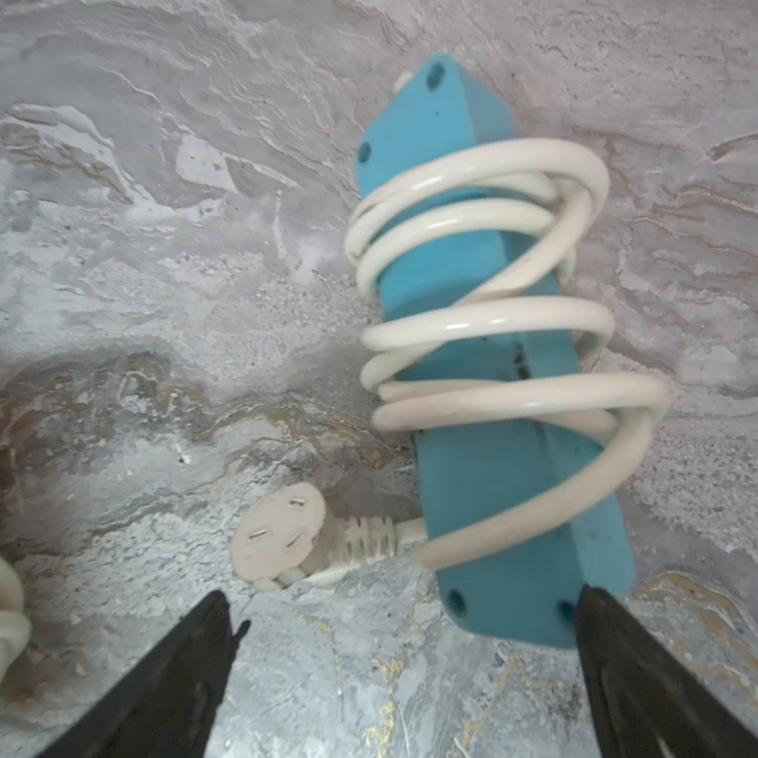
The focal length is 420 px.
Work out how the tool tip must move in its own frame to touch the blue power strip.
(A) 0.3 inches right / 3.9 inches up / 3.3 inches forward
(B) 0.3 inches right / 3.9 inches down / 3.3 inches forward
A
